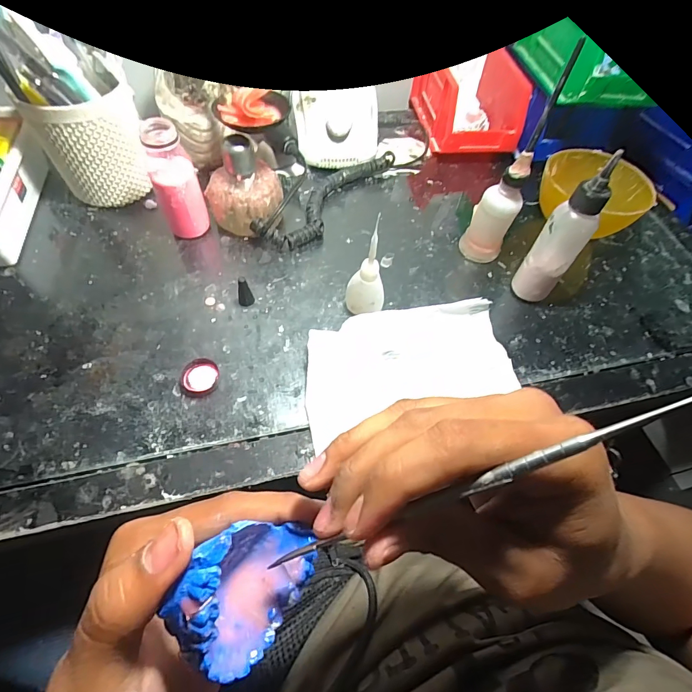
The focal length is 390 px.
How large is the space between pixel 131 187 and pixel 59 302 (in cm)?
14.6

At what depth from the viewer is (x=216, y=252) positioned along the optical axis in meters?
0.41

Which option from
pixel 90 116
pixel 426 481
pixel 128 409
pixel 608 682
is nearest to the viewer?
pixel 426 481

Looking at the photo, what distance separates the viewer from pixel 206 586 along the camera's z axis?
0.14 meters

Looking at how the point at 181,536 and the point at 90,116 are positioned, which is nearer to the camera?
the point at 181,536

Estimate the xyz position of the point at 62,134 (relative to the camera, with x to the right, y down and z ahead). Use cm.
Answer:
(-25.5, -19.0, 35.2)

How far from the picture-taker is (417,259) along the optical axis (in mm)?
420

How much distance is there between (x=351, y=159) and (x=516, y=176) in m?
0.21

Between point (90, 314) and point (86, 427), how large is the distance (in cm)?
11.1

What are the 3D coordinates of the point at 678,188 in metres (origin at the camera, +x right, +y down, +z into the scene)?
(0.516, -0.245, 0.609)

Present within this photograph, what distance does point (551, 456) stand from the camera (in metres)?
0.12

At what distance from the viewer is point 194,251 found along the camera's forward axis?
405 mm

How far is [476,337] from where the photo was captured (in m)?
0.36

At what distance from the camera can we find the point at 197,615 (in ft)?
0.44

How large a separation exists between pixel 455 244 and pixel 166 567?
0.40 metres

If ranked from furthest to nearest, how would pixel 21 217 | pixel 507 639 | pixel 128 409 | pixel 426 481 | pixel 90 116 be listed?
pixel 21 217
pixel 90 116
pixel 128 409
pixel 507 639
pixel 426 481

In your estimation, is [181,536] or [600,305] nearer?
[181,536]

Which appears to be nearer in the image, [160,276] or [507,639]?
[507,639]

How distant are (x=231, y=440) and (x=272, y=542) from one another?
0.14 m

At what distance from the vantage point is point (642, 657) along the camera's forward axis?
8.86 inches

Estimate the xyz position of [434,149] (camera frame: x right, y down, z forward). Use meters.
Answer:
(0.117, -0.262, 0.521)

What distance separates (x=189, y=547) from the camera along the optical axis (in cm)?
13.4

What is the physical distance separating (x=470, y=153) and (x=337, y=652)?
546mm
